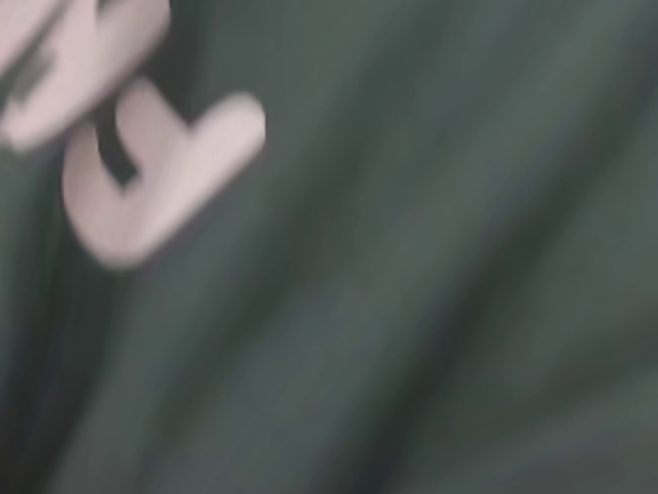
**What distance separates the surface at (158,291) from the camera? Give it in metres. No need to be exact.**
0.32 metres

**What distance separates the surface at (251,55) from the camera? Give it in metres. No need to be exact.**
0.33 metres

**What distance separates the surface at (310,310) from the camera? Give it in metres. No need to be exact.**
0.31 metres

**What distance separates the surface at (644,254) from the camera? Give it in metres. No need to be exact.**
0.31 metres

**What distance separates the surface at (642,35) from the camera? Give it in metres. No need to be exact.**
0.32 metres

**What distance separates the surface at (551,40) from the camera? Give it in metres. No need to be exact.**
0.32 metres

